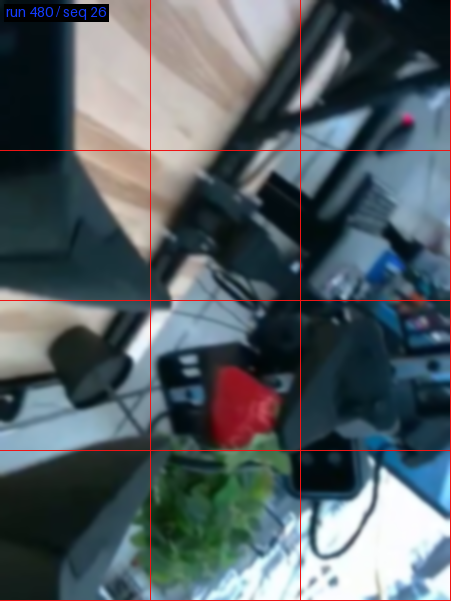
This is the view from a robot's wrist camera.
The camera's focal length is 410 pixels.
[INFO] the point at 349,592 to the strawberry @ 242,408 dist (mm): 4534
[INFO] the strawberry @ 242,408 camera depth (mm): 160
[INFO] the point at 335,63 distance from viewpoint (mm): 723
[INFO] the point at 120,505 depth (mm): 71
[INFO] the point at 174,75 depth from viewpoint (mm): 502
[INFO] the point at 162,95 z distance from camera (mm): 506
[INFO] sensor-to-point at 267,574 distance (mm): 3935
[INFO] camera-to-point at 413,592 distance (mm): 3362
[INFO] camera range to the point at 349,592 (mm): 3597
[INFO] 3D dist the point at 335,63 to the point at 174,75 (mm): 356
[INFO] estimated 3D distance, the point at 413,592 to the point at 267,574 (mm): 1373
